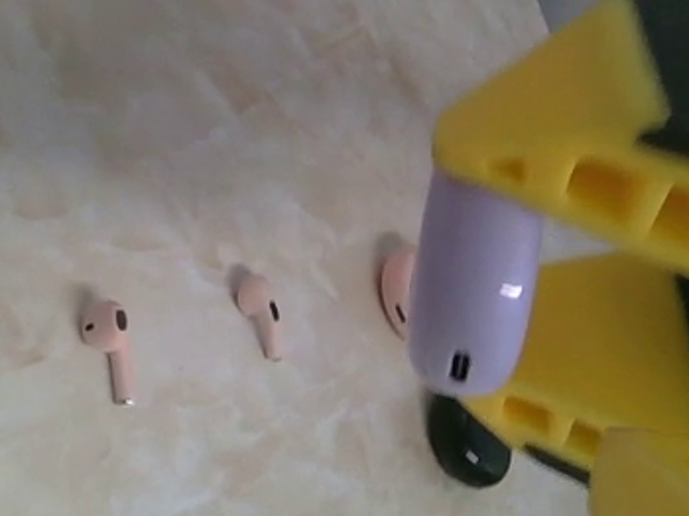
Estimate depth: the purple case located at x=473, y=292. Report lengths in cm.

12.8 cm or so.

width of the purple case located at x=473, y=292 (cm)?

It measures about 2.1 cm.

